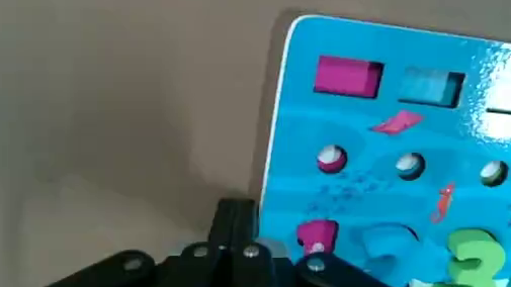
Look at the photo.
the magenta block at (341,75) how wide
Just about 1.3 cm.

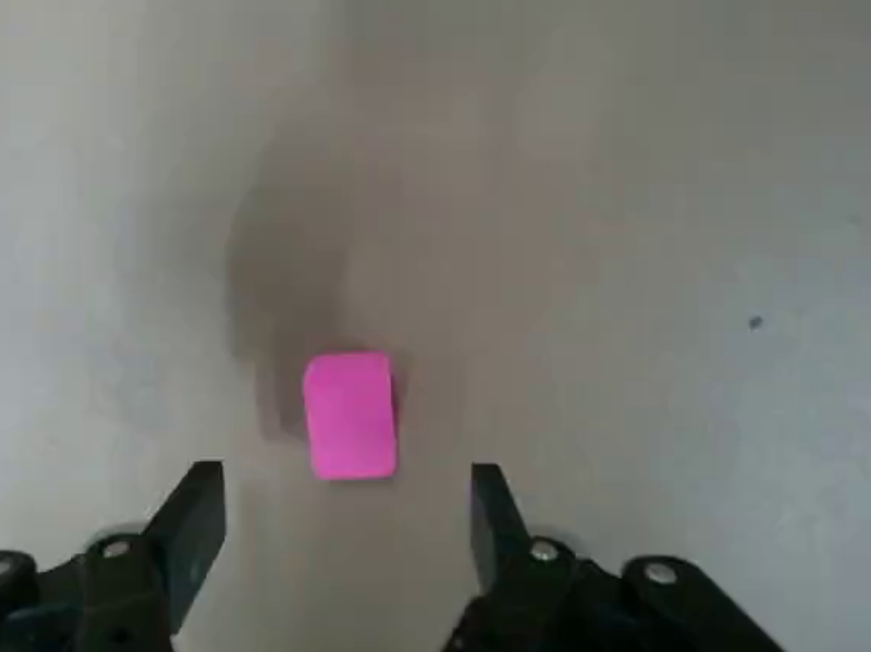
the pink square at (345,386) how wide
Just about 2.3 cm.

